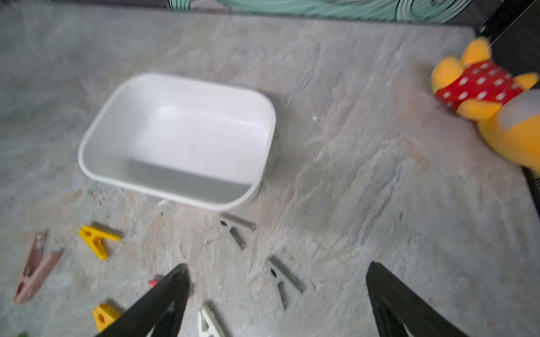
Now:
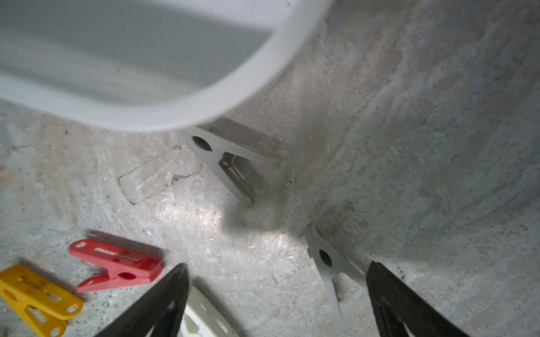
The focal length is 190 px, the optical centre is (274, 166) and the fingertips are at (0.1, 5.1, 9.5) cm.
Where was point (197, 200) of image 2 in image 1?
[216, 253]
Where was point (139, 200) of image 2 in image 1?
[188, 255]
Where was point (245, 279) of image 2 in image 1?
[235, 298]
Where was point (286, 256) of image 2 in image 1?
[257, 280]
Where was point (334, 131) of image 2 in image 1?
[275, 217]
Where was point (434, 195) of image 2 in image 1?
[318, 241]
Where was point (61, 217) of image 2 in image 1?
[144, 268]
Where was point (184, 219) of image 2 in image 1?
[208, 263]
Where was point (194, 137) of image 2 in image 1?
[220, 221]
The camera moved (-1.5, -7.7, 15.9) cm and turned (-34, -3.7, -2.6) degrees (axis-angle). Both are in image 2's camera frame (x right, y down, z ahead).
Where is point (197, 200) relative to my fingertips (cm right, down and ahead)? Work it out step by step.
In image 1: (216, 253)
Lens distortion: small, but non-square pixels can throw off triangulation
Estimated depth ≈ 11.7 cm
Right of the camera = (x − centre x) × depth ÷ focal length = (197 − 274) × 11.7 ÷ 190 = -4.7 cm
Down from the camera = (y − centre y) × depth ÷ focal length = (200 − 166) × 11.7 ÷ 190 = 2.1 cm
From the fingertips = (right, down, depth) − fingertips = (-4.7, 2.1, 11.7) − (0.1, 5.1, 9.5) = (-4.8, -3.0, 2.2) cm
Between the fingers? no
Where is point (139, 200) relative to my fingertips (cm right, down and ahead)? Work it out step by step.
In image 1: (188, 255)
Lens distortion: small, but non-square pixels can throw off triangulation
Estimated depth ≈ 11.9 cm
Right of the camera = (x − centre x) × depth ÷ focal length = (139 − 274) × 11.9 ÷ 190 = -8.5 cm
Down from the camera = (y − centre y) × depth ÷ focal length = (200 − 166) × 11.9 ÷ 190 = 2.1 cm
From the fingertips = (right, down, depth) − fingertips = (-8.5, 2.1, 11.9) − (0.1, 5.1, 9.5) = (-8.6, -3.0, 2.4) cm
Between the fingers? no
